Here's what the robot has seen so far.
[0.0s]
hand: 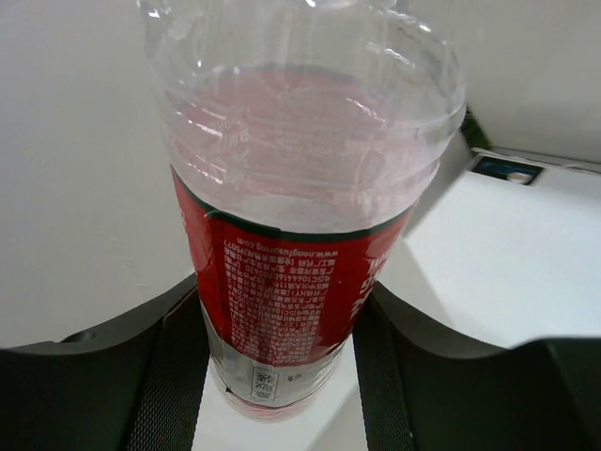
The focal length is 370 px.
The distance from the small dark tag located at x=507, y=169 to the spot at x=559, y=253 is 7 inches.
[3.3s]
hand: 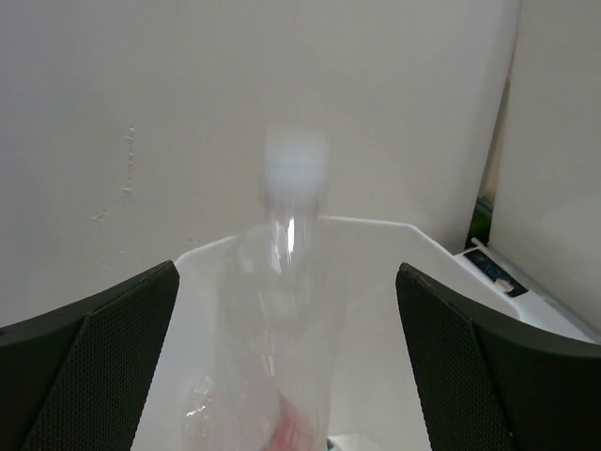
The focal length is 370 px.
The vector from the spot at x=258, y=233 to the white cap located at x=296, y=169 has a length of 9 inches.
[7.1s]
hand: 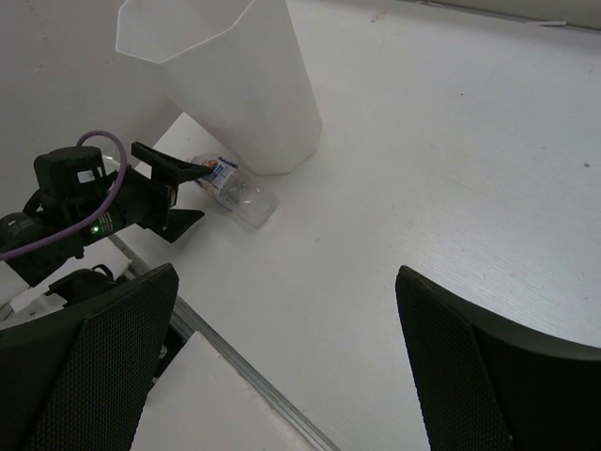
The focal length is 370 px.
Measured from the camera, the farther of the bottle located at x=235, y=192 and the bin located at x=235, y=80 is the bottle.
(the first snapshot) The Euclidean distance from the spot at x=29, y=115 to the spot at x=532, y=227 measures 23 inches.
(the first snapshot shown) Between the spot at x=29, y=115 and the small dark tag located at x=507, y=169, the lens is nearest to the spot at x=29, y=115.
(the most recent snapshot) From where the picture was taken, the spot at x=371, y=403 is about 18 inches away.
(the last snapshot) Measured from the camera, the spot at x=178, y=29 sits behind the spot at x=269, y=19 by 5 inches.
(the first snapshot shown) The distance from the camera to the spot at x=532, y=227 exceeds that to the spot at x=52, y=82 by 3 inches.
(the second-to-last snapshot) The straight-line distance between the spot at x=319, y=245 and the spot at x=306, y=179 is 9 inches.
